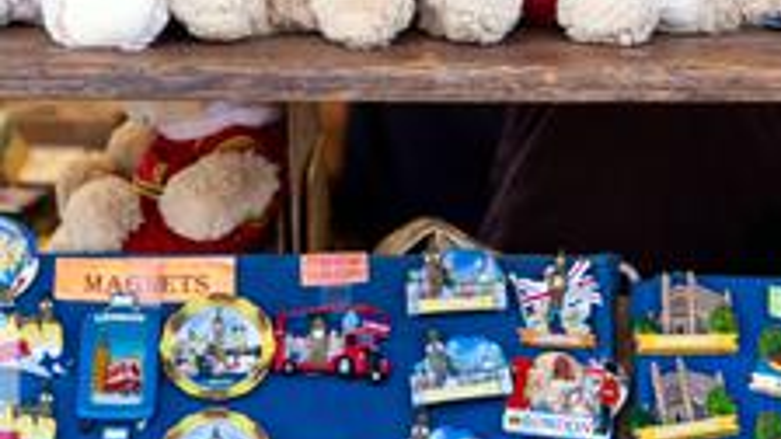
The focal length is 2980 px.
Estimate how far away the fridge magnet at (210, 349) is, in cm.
278.5
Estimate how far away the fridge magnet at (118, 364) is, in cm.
278.5
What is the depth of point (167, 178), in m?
3.035
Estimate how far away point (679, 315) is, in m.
2.787
